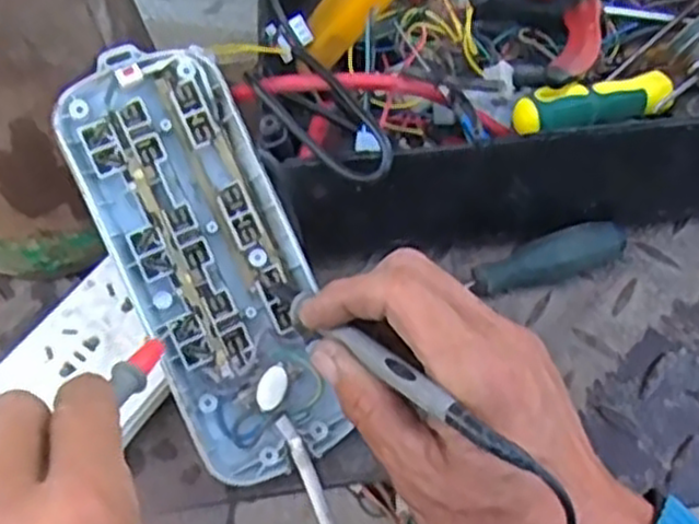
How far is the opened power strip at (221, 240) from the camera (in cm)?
37.1
